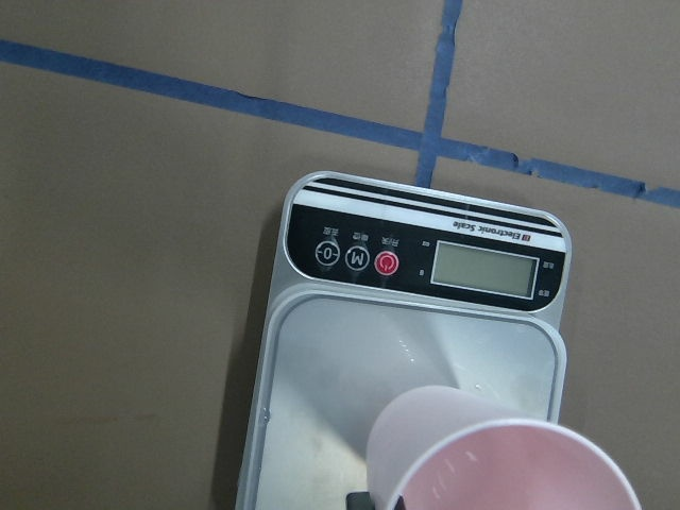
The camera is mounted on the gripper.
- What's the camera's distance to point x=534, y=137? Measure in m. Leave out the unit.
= 0.268
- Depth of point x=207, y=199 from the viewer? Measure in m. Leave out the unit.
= 0.246
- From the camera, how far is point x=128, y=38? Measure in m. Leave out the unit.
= 0.238
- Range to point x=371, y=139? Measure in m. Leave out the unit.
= 0.256
